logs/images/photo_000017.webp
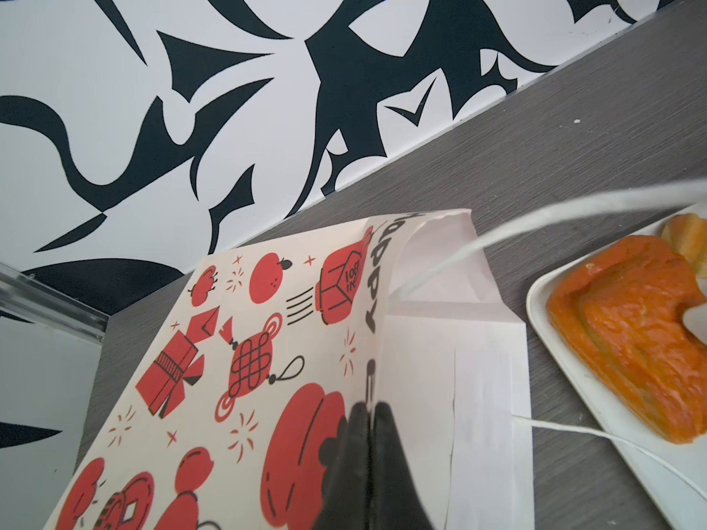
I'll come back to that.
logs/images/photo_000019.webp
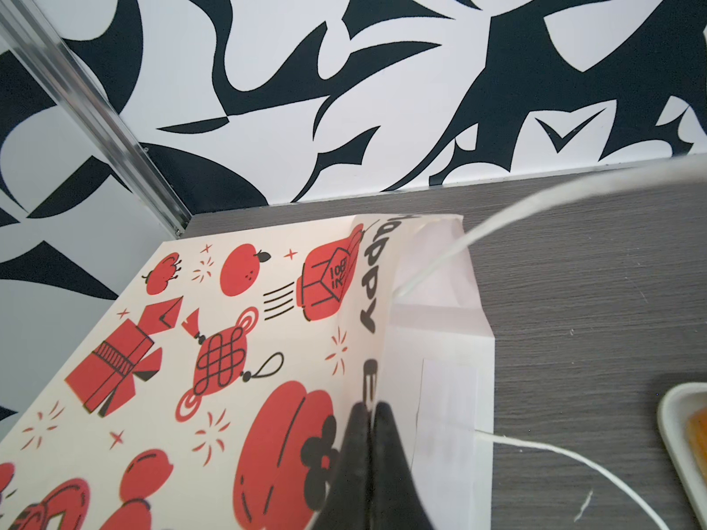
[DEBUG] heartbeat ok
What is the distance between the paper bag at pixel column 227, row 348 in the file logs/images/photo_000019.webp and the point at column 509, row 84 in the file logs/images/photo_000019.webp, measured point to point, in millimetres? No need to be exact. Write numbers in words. Four hundred three millimetres
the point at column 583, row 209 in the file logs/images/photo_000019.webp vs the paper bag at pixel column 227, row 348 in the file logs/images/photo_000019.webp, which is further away The point at column 583, row 209 in the file logs/images/photo_000019.webp
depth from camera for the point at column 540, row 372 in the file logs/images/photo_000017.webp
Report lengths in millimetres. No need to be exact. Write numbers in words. Two hundred forty millimetres
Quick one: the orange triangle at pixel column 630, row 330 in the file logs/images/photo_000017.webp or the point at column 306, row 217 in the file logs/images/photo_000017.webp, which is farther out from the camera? The point at column 306, row 217 in the file logs/images/photo_000017.webp
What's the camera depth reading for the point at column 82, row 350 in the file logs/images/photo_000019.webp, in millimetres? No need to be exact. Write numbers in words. Two hundred seven millimetres
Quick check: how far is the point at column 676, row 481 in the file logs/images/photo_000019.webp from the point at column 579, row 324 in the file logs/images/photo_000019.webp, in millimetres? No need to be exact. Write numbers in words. One hundred fourteen millimetres
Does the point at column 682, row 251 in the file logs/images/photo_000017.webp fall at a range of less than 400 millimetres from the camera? Yes
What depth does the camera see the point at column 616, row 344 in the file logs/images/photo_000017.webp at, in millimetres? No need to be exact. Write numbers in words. Two hundred three millimetres
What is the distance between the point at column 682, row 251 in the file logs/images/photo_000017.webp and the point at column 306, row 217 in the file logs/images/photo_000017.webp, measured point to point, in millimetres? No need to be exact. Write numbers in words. Four hundred sixteen millimetres
